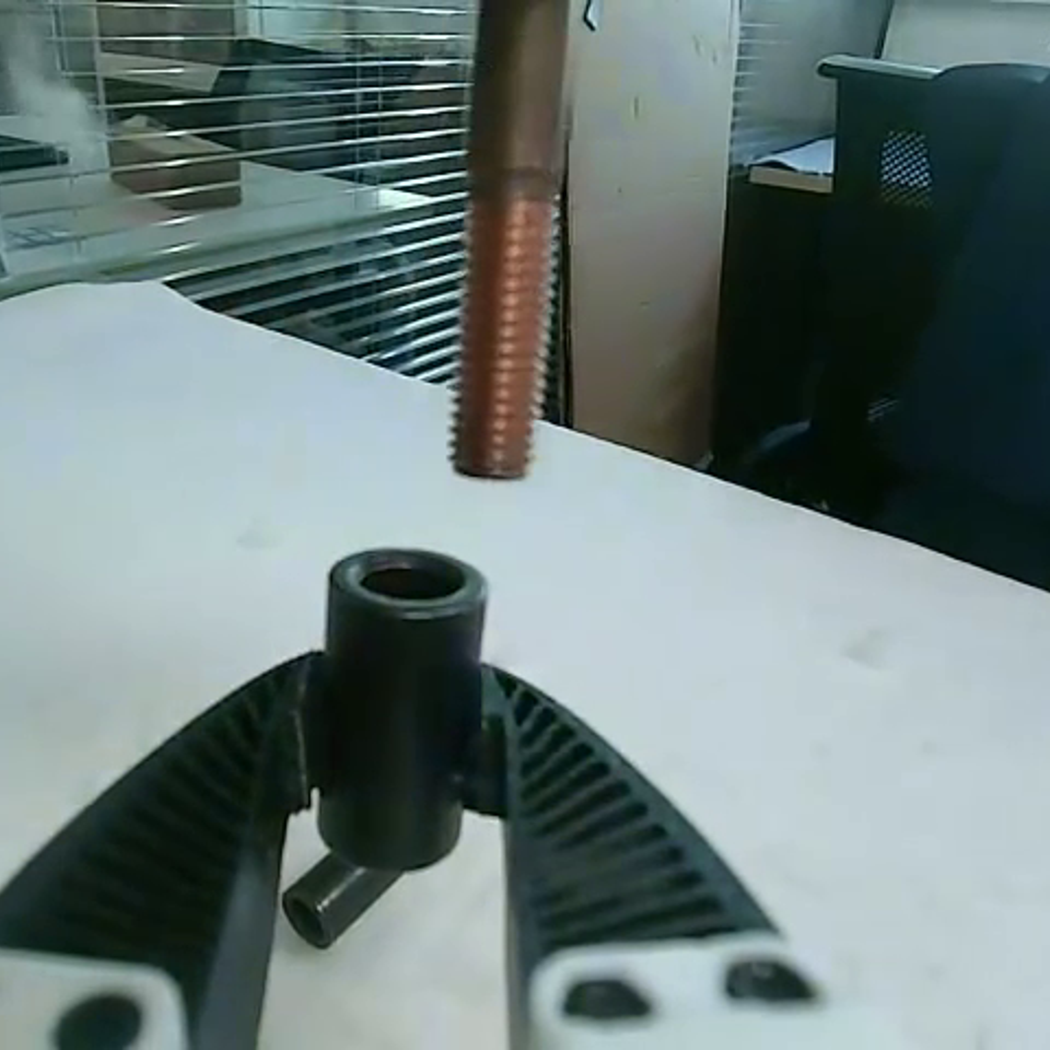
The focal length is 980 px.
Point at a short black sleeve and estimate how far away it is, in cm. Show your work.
Pixel: (405, 679)
Edge pixels: (384, 869), (404, 550)
Size in pixels = √((404 − 384)² + (869 − 550)²) = 320 px
Real size ≈ 4.3 cm
Depth = focal length × real size ÷ size in pixels = 980 × 4.3 ÷ 320 = 13.2 cm
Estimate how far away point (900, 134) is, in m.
0.701
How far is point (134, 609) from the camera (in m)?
0.410
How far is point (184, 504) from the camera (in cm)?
49.0
